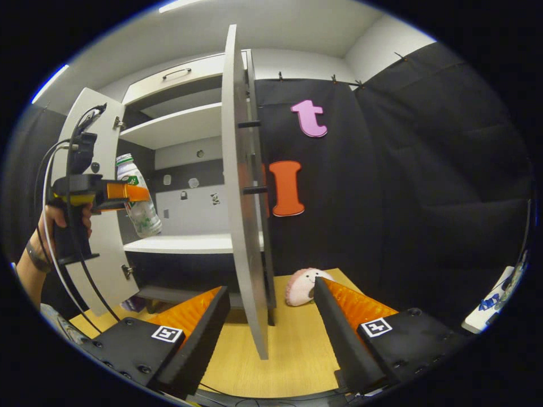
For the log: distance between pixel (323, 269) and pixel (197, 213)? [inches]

29.8

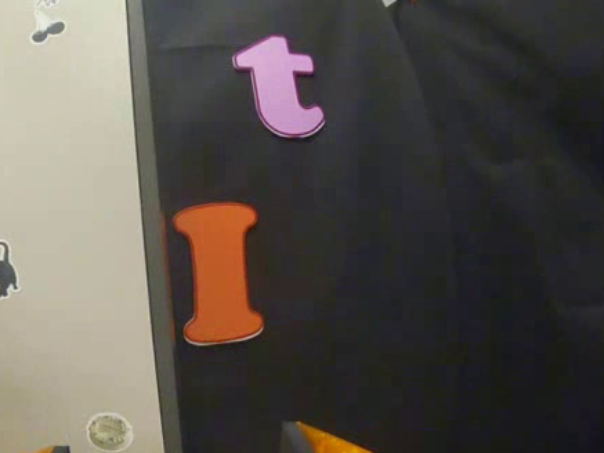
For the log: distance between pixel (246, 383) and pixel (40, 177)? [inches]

27.5

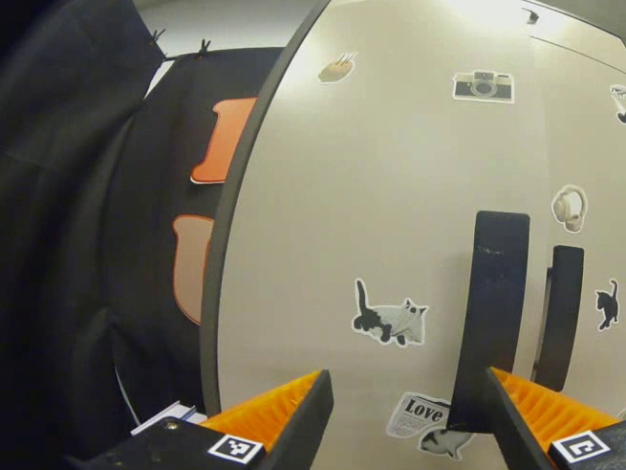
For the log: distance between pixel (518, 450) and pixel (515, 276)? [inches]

4.4

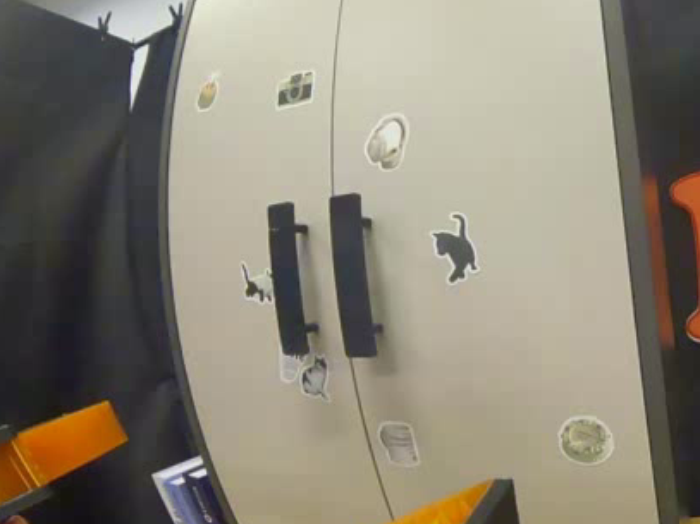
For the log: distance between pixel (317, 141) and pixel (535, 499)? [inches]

16.0

